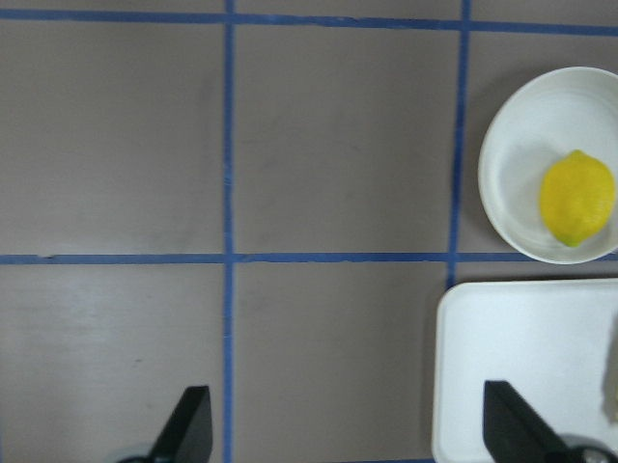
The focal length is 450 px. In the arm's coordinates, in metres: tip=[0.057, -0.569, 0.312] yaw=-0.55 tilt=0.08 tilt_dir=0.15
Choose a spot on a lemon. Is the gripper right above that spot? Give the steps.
Lemon: at (577, 187)
Going straight down, the gripper lands at: (304, 269)
Gap right in the image ≈ 0.258 m
Gap up in the image ≈ 0.078 m
Image right, in the arm's axes = (cos(yaw), sin(yaw)) = (cos(-0.55), sin(-0.55)) = (0.853, -0.523)
Image up, in the arm's axes = (-sin(yaw), cos(yaw)) = (0.523, 0.853)
Move = gap right × image right + gap up × image up = 0.258 × (0.853, -0.523) + 0.078 × (0.523, 0.853) = (0.261, -0.068) m
Target = tip + move = (0.057, -0.569) + (0.261, -0.068) = (0.318, -0.637) m
Length of the move = √(0.261² + (-0.068)²) = 0.270 m
Lined up (within 0.02 m)? 0.270 ≥ 0.02, so no
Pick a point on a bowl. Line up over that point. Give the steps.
Bowl: at (563, 111)
Going straight down, the gripper lands at: (304, 269)
Gap right in the image ≈ 0.272 m
Gap up in the image ≈ 0.159 m
Image right, in the arm's axes = (cos(yaw), sin(yaw)) = (cos(-0.55), sin(-0.55)) = (0.853, -0.523)
Image up, in the arm's axes = (-sin(yaw), cos(yaw)) = (0.523, 0.853)
Move = gap right × image right + gap up × image up = 0.272 × (0.853, -0.523) + 0.159 × (0.523, 0.853) = (0.315, -0.007) m
Target = tip + move = (0.057, -0.569) + (0.315, -0.007) = (0.372, -0.576) m
Length of the move = √(0.315² + (-0.007)²) = 0.315 m
Lined up already (within 0.02 m)? 0.315 ≥ 0.02, so no
